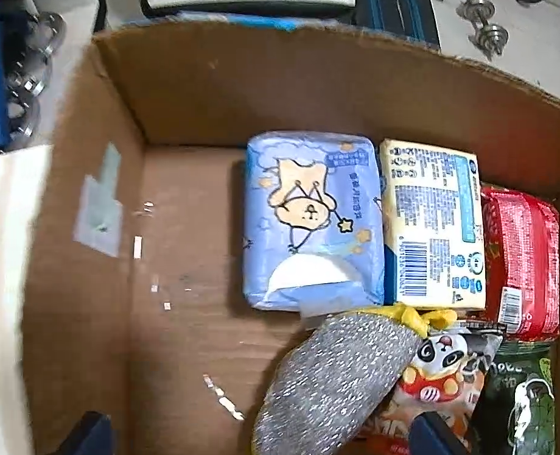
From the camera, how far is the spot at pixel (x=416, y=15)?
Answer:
Looks like 104 centimeters.
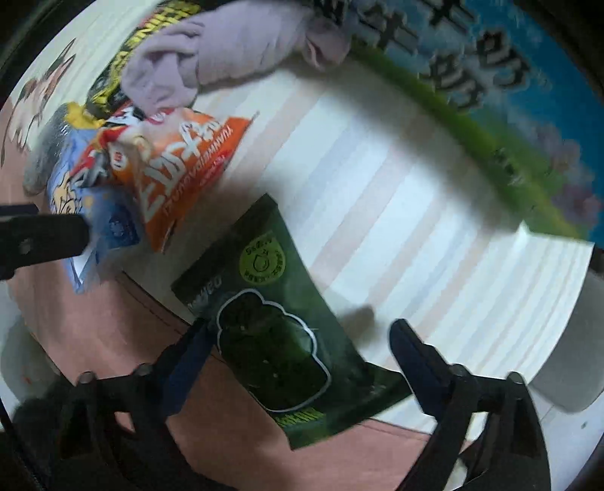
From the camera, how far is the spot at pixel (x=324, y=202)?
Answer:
Looks like 10 centimeters.
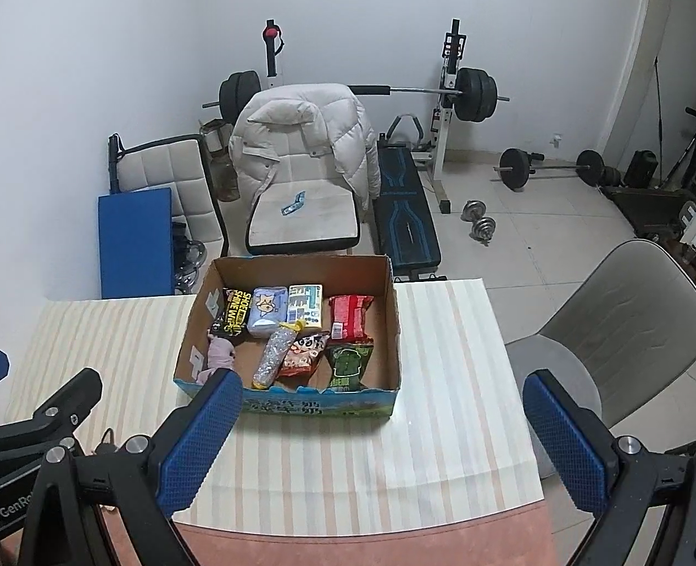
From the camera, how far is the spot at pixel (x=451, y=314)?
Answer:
Looks like 64 centimeters.
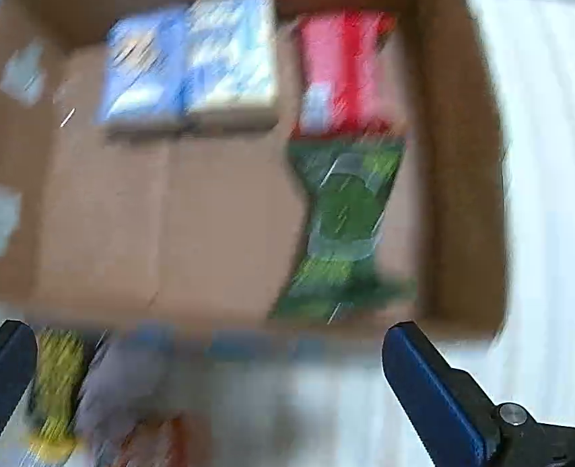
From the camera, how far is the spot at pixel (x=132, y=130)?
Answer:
Looks like 30 centimeters.
